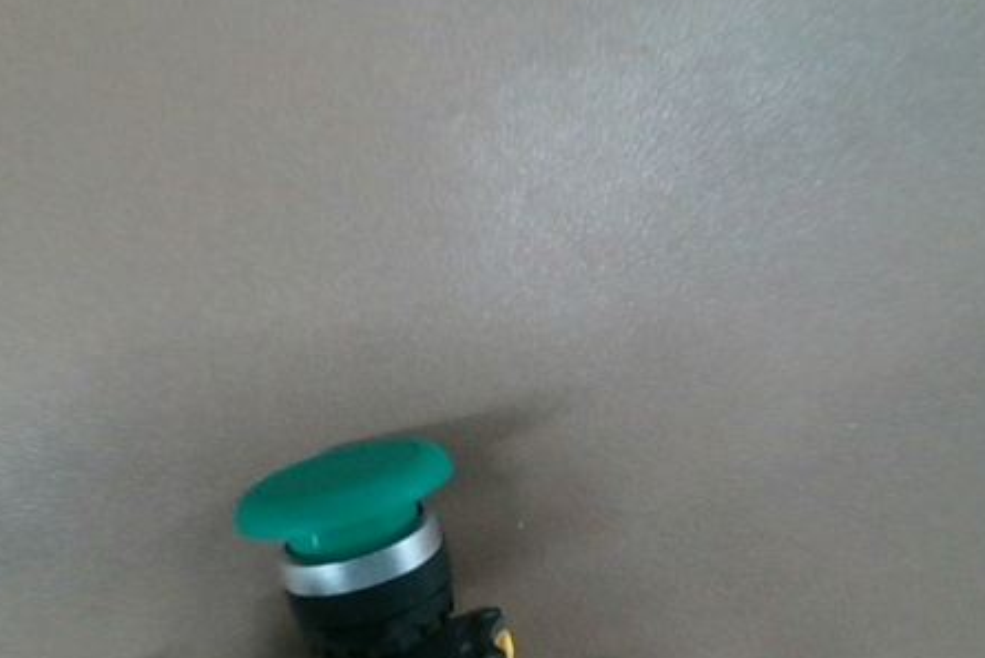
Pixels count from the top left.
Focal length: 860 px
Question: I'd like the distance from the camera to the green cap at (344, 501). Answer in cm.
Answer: Approximately 14.5 cm

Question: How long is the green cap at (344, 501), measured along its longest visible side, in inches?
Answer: Approximately 1.4 in

